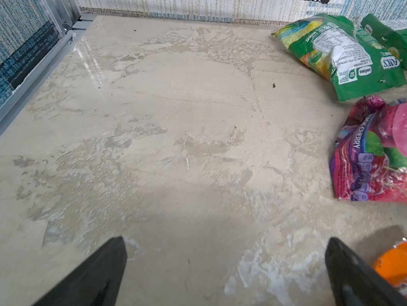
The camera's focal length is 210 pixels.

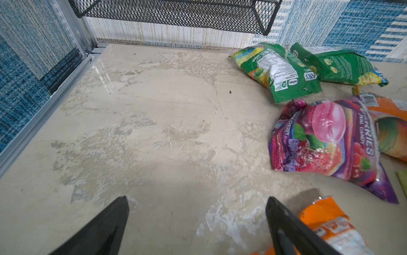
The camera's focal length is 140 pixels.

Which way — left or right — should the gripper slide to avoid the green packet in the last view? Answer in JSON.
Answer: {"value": "left"}
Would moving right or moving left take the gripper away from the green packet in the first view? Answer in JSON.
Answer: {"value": "left"}
